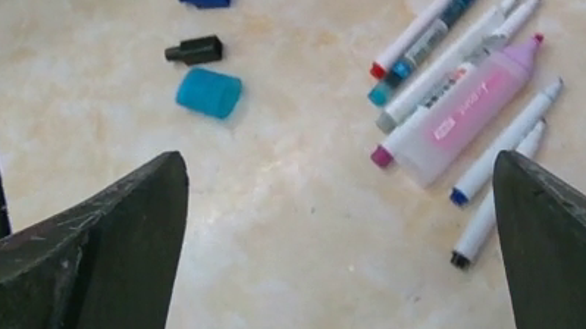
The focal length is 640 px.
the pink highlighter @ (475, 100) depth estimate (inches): 12.6
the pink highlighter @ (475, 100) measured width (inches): 1.0
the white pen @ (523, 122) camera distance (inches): 12.4
